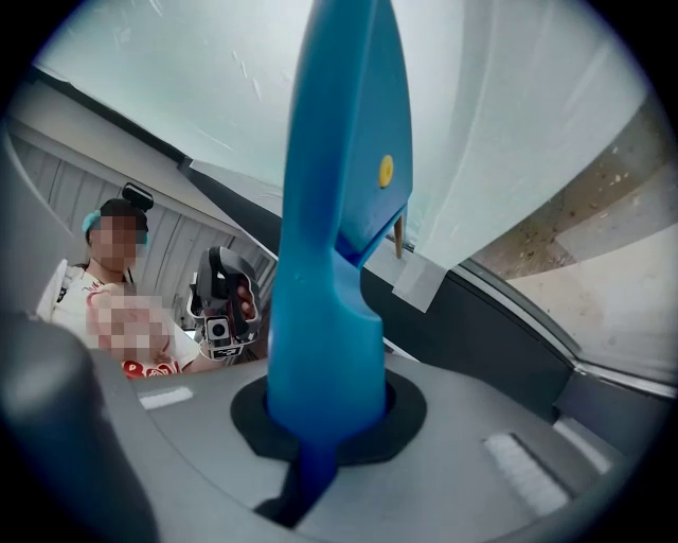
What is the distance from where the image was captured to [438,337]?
0.584 feet

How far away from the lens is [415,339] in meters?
0.190

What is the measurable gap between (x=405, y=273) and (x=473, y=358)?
152 mm

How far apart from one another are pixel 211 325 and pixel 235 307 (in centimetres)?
4.9

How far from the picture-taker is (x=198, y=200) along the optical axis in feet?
3.975

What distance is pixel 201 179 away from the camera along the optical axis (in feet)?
1.768

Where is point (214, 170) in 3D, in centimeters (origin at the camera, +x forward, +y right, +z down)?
(48.0, -47.1, -37.0)

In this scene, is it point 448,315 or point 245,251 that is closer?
point 448,315

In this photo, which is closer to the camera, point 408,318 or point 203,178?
point 408,318

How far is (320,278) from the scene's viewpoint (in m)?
0.058

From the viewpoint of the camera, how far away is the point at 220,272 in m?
0.179

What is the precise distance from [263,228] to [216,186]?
13.67 inches

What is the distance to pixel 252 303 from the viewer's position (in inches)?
8.13

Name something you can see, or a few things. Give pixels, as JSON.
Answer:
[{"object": "blue handle", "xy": [337, 211]}]

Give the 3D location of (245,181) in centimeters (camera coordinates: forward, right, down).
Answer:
(36.5, -24.0, -22.2)

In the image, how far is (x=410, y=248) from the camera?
19.7 cm

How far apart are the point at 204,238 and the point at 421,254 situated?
2304mm

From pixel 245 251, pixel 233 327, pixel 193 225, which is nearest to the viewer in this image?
pixel 233 327
